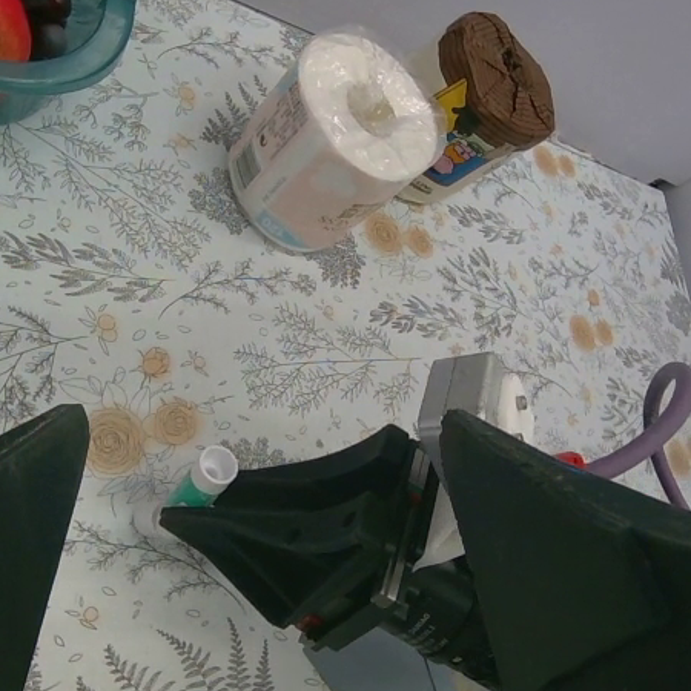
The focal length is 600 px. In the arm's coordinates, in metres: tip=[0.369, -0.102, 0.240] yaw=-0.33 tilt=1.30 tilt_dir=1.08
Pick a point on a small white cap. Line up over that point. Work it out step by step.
Small white cap: at (215, 469)
Spot straight below the gripper: (57, 507)
Offset right in the picture ≈ 0.052 m
Offset up in the picture ≈ 0.014 m
Picture right, in the arm's axes = (cos(yaw), sin(yaw)) = (cos(-0.33), sin(-0.33)) = (0.946, -0.324)
Picture up, in the arm's axes = (-sin(yaw), cos(yaw)) = (0.324, 0.946)
Move = offset right * picture right + offset up * picture up = 0.052 * (0.946, -0.324) + 0.014 * (0.324, 0.946) = (0.054, -0.004) m
New position = tip + move = (0.369, -0.102) + (0.054, -0.004) = (0.423, -0.106) m
Length of the move = sqrt(0.054^2 + (-0.004)^2) = 0.054 m
Already lined up (within 0.02 m)? 0.054 >= 0.02, so no
